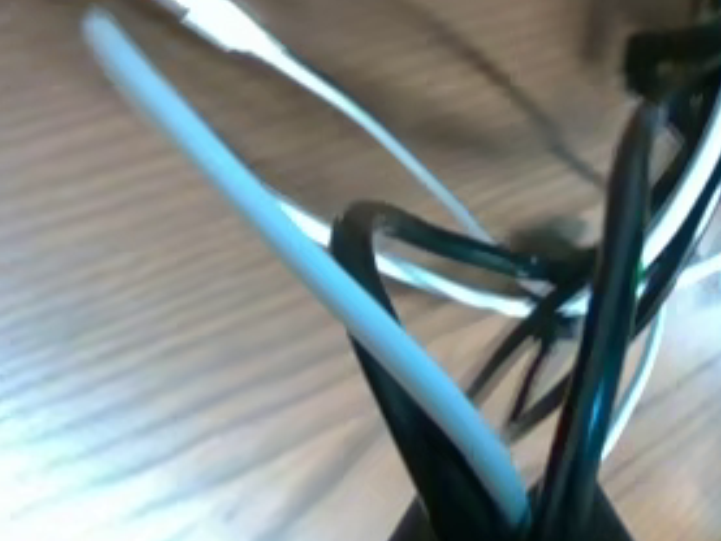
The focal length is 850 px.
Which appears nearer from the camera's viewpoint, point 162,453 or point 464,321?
point 162,453

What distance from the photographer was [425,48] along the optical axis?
0.246 metres

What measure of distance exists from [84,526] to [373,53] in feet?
0.455

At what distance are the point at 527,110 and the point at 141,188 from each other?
12.7 centimetres

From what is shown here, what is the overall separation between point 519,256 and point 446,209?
0.033 meters

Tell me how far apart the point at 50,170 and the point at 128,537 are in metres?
0.089

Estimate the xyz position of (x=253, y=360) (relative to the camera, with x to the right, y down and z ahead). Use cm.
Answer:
(-2.7, 2.3, 23.1)

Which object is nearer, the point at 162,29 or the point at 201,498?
the point at 162,29

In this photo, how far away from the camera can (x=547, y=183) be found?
0.926 feet

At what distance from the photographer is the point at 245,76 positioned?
21.7cm

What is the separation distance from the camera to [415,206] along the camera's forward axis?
25.2cm

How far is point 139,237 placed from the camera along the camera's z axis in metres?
0.209

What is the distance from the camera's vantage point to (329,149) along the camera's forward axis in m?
0.234

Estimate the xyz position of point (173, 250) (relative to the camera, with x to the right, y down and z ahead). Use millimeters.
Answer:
(-44, -5, 214)

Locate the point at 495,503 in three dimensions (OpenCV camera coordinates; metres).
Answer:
(0.014, 0.023, 0.086)

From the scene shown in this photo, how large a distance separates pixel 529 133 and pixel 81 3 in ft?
0.463

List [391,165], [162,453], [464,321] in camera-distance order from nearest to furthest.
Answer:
[162,453]
[391,165]
[464,321]

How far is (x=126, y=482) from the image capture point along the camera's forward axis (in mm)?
217

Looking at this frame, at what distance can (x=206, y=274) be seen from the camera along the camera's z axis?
22.0 cm

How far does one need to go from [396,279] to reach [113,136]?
8.9 centimetres

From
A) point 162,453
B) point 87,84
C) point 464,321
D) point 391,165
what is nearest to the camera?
point 87,84

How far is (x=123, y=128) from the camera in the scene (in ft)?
0.667

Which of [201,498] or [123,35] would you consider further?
[201,498]
